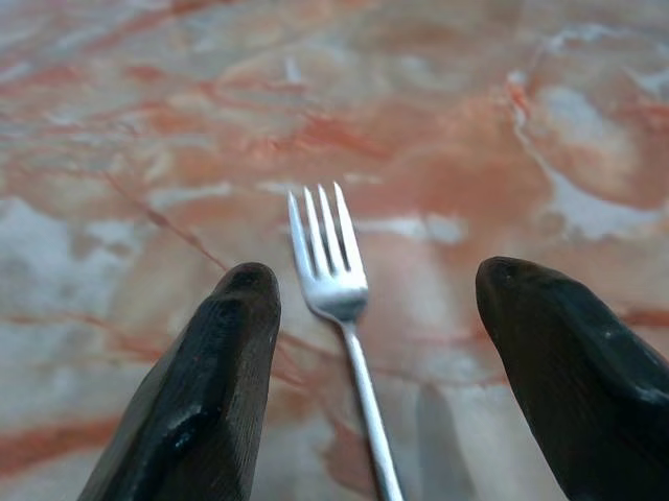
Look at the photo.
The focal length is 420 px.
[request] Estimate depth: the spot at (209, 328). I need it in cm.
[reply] around 6.8 centimetres
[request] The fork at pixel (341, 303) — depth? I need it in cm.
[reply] around 14.6 centimetres
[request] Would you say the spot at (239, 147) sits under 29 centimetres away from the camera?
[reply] yes
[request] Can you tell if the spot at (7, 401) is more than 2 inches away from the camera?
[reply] yes
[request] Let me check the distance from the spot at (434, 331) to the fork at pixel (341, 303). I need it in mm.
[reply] around 33 millimetres
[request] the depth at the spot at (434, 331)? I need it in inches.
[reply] around 5.5 inches
